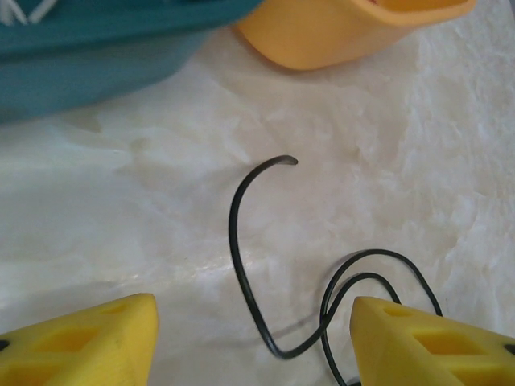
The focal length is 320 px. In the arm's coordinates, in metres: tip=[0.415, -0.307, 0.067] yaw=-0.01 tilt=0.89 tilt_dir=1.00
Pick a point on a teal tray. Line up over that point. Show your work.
Teal tray: at (95, 50)
Going straight down, the gripper lands at: (191, 301)
Gap right in the image ~ -0.053 m
Gap up in the image ~ 0.058 m
Image right, in the arm's axes = (cos(yaw), sin(yaw)) = (cos(-0.01), sin(-0.01)) = (1.000, -0.010)
Image up, in the arm's axes = (-sin(yaw), cos(yaw)) = (0.010, 1.000)
Move = gap right * image right + gap up * image up = -0.053 * (1.000, -0.010) + 0.058 * (0.010, 1.000) = (-0.052, 0.059) m
New position = tip + move = (0.415, -0.307) + (-0.052, 0.059) = (0.363, -0.248) m
Length of the move = sqrt((-0.052)**2 + 0.059**2) = 0.079 m
Lined up to begin with (within 0.02 m)? 0.079 >= 0.02, so no
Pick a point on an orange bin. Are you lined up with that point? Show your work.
Orange bin: at (301, 34)
Going straight down, the gripper lands at: (191, 301)
Gap right in the image ~ 0.029 m
Gap up in the image ~ 0.118 m
Image right, in the arm's axes = (cos(yaw), sin(yaw)) = (cos(-0.01), sin(-0.01)) = (1.000, -0.010)
Image up, in the arm's axes = (-sin(yaw), cos(yaw)) = (0.010, 1.000)
Move = gap right * image right + gap up * image up = 0.029 * (1.000, -0.010) + 0.118 * (0.010, 1.000) = (0.030, 0.118) m
New position = tip + move = (0.415, -0.307) + (0.030, 0.118) = (0.445, -0.189) m
Length of the move = sqrt(0.030**2 + 0.118**2) = 0.122 m
Lined up (within 0.02 m)? 0.122 >= 0.02, so no
